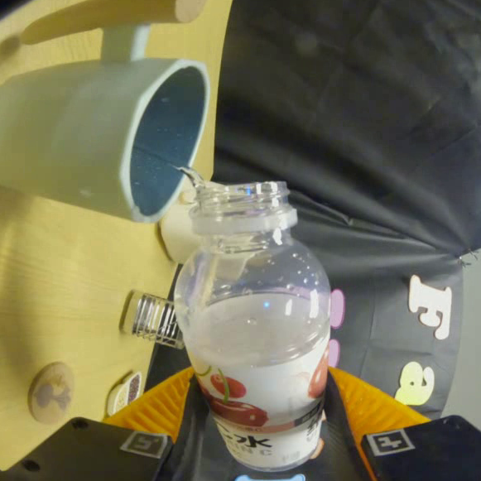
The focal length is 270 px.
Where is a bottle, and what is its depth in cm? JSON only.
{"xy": [250, 284], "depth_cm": 9.3}
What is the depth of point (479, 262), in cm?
132.2
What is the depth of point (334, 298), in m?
0.973
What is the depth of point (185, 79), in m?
0.103
